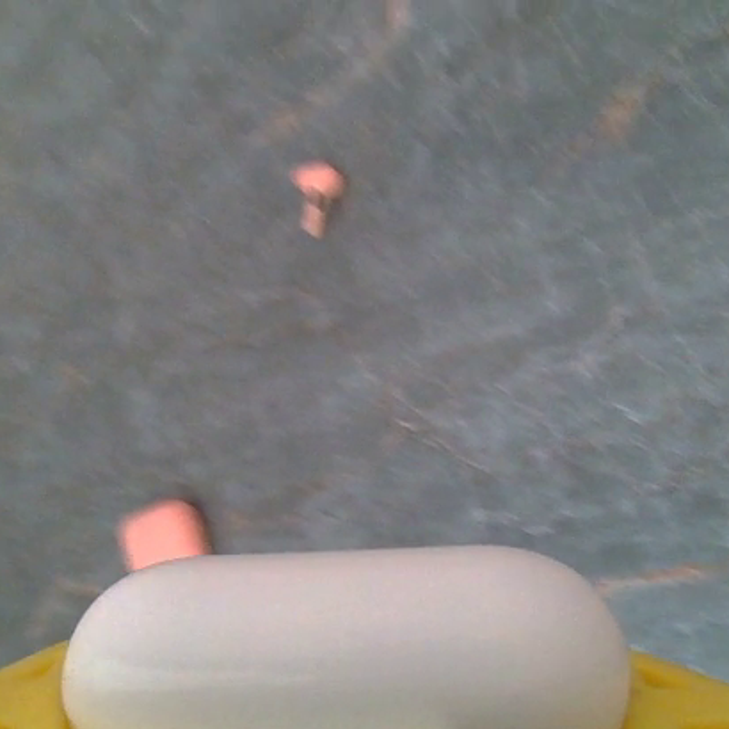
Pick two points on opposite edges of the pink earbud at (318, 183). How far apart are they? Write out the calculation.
Real size ≈ 2.7 cm
Opposite edges: (315, 163), (326, 222)
Size in pixels = sqrt((326 - 315)^2 + (222 - 163)^2) = 60 px
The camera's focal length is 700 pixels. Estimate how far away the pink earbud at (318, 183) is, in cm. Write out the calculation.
Depth = focal length * real size / size in pixels = 700 * 2.7 / 60 = 31.5 cm
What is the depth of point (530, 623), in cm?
6.8
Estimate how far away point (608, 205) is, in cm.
25.5
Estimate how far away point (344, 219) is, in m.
0.326
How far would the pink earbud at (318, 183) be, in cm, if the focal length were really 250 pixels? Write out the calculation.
Depth = focal length * real size / size in pixels = 250 * 2.7 / 60 = 11.2 cm
